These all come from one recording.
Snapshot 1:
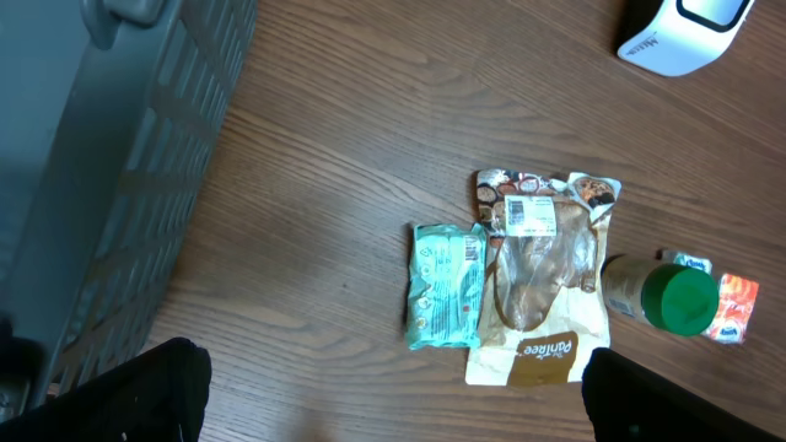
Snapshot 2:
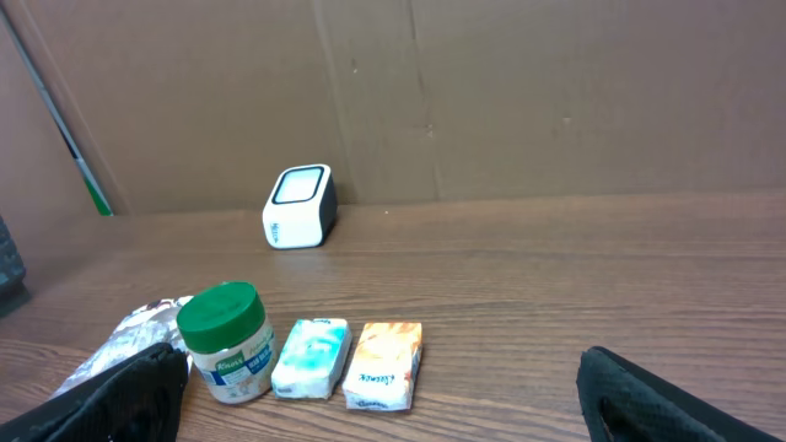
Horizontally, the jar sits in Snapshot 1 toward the right.
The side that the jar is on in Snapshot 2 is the left.
